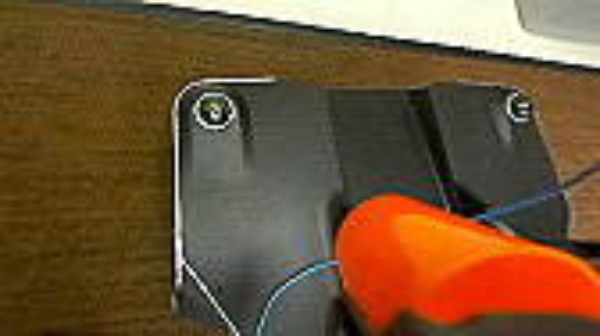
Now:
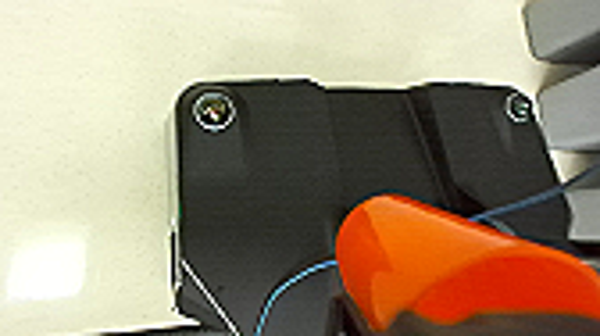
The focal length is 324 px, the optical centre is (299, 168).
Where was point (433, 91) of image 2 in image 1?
[434, 91]
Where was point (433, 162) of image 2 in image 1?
[434, 162]
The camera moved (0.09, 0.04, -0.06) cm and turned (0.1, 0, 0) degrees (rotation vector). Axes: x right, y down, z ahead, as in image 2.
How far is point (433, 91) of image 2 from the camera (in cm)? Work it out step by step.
In image 1: (434, 91)
Lens distortion: small
Without the rotation = (434, 91) rotated by (-0.1, 0, 0) degrees = (434, 92)
Disparity in x = 434 − 433 = 1 px, too small to triangulate
Depth ≈ 56.9 cm
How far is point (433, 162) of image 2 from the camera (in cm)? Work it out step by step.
In image 1: (434, 162)
Lens distortion: small
Without the rotation = (434, 162) rotated by (-0.1, 0, 0) degrees = (434, 163)
Disparity in x = 434 − 433 = 1 px, too small to triangulate
Depth ≈ 55.1 cm
